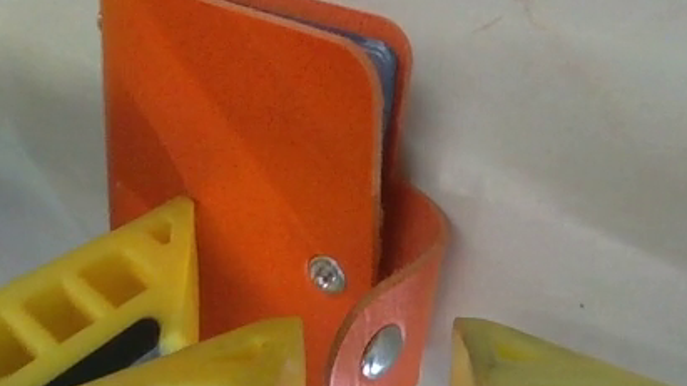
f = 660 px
Operator: Quick one: in the hand's frame, is the small orange fold-over card holder @ (x=243, y=106) up or down from the tool line, and how far? Tell me briefly.
Robot: Target offset 1.8 cm up.
Operator: how much left or right till im lined up with the small orange fold-over card holder @ (x=243, y=106)
Tell me briefly.
Robot: From here, 2.5 cm to the left.
Operator: Tell me how far into the scene the small orange fold-over card holder @ (x=243, y=106) sits, measured from the camera. Tell me briefly.
Robot: I'd estimate 12.3 cm.
